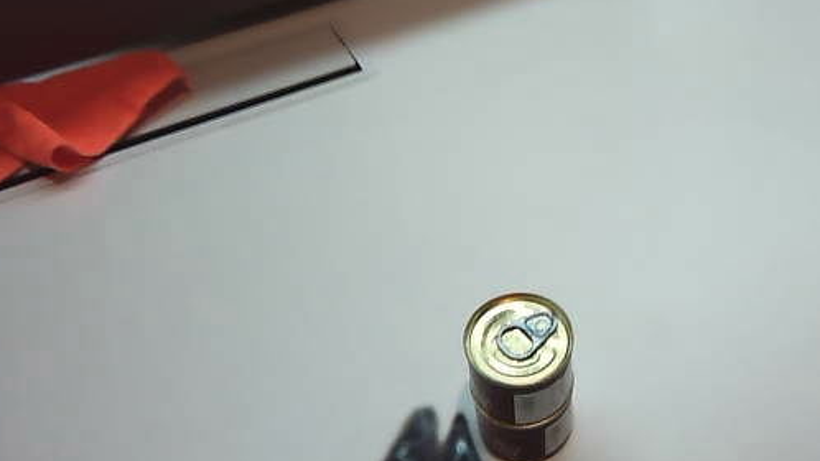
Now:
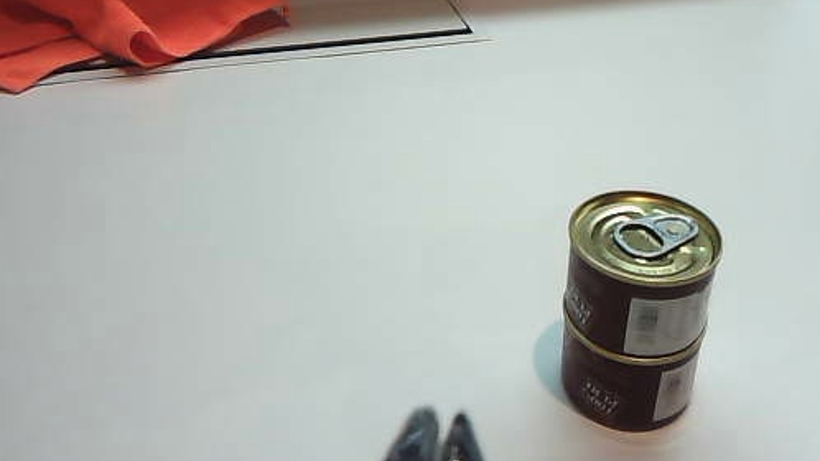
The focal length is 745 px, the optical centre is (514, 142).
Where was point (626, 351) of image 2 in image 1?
[517, 422]
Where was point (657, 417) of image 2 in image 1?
[549, 451]
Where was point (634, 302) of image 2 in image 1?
[516, 397]
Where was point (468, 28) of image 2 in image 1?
[356, 64]
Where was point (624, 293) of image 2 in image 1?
[509, 392]
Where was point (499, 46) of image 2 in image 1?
[387, 79]
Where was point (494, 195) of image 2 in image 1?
[407, 257]
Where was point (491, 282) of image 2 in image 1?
[417, 349]
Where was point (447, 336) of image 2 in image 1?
[389, 408]
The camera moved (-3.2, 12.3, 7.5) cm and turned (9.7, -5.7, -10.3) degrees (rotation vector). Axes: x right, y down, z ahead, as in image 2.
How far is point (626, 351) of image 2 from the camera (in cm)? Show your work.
Same point in image 1: (517, 422)
Lens distortion: small
Corrected for the turn = (517, 422) rotated by (-9.7, 5.7, 10.3) degrees = (528, 580)
Parallax in y = 580 − 351 = 229 px
Pixels from centre = 580 − 142 = 438 px
Depth = (focal length × move down − pixels from centre × move ahead) / parallax = (745 × 12.3 − 438 × 7.5) / 229 = (9163.5 − 3285) / 229 = 5878.5 / 229 = 25.7 cm
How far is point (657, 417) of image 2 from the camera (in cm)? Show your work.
Same point in image 1: (549, 451)
Lens distortion: small
Corrected for the turn = (549, 451) rotated by (-9.7, 5.7, 10.3) degrees = (557, 622)
Parallax in y = 622 − 417 = 205 px
Pixels from centre = 622 − 142 = 480 px
Depth = (focal length × move down − pixels from centre × move ahead) / parallax = (745 × 12.3 − 480 × 7.5) / 205 = (9163.5 − 3600) / 205 = 5563.5 / 205 = 27.1 cm
